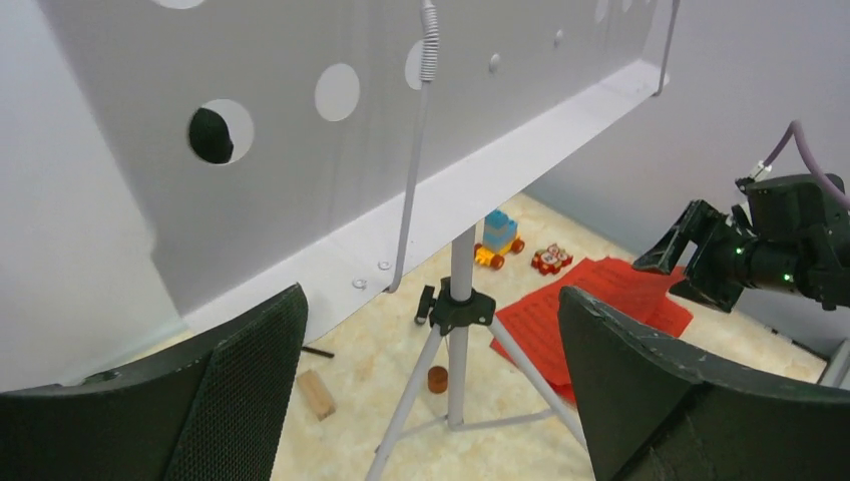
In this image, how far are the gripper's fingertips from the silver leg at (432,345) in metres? 0.261
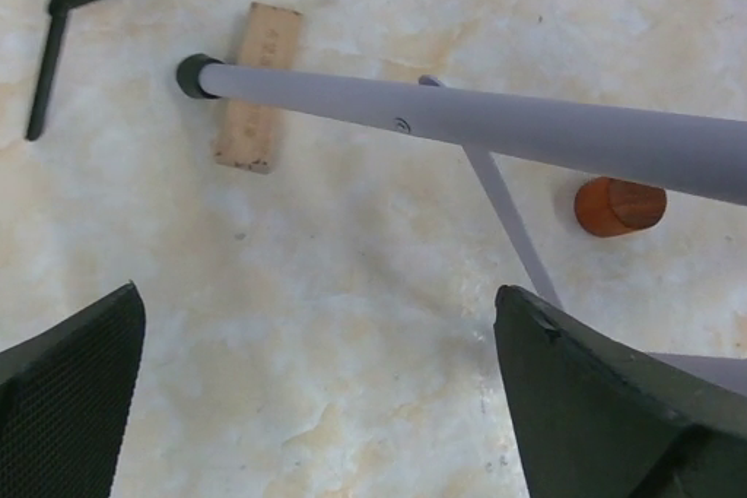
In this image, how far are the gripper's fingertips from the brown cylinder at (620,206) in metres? 0.186
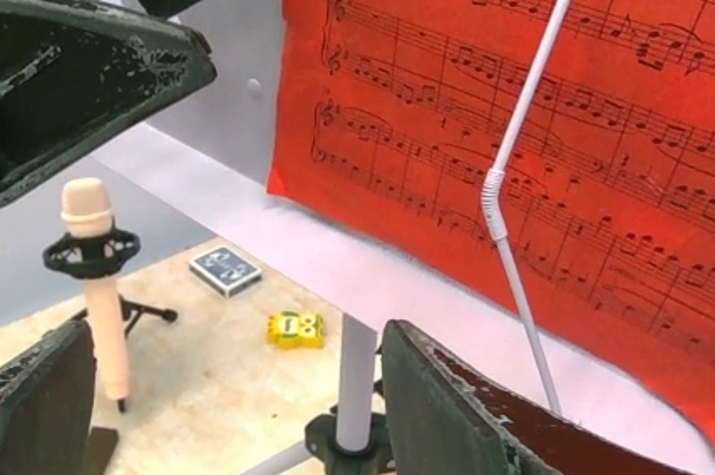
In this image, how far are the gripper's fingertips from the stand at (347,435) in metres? 0.293
